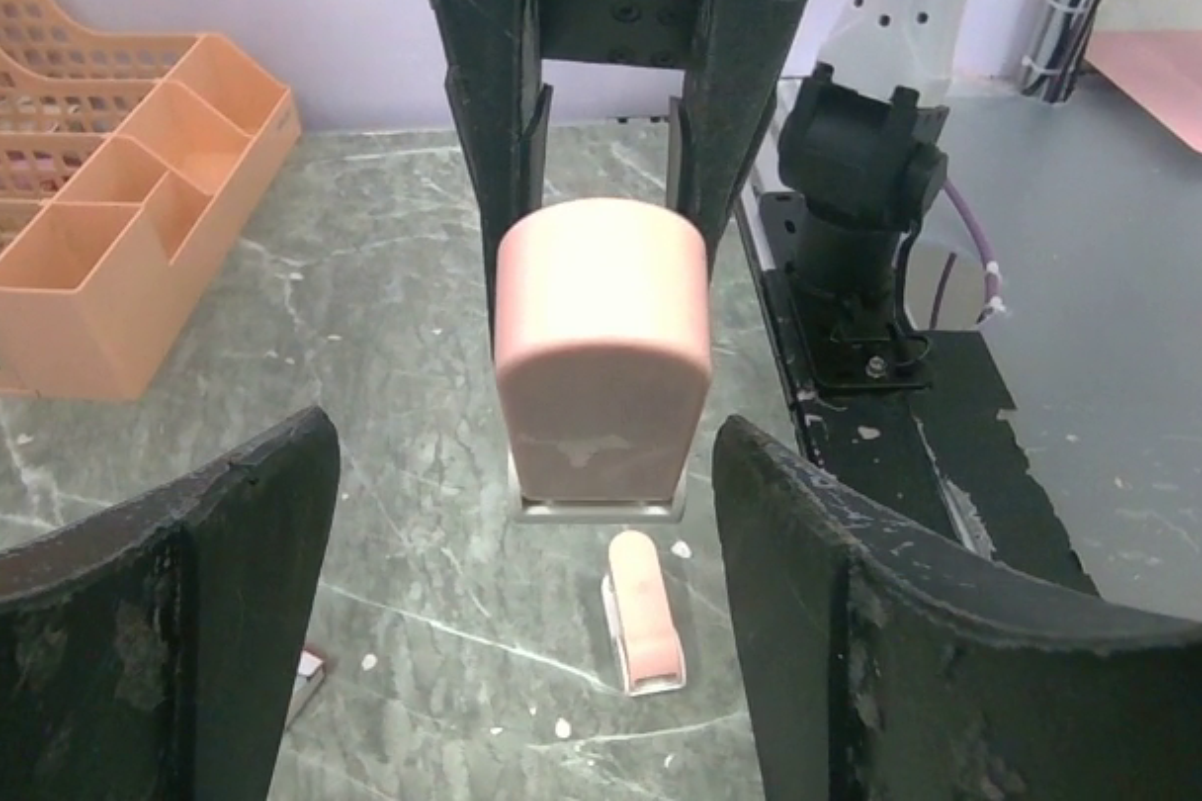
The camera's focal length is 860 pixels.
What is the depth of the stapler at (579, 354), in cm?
8.4
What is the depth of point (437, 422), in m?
0.499
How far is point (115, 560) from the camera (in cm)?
8.2
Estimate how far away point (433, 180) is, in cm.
68.6
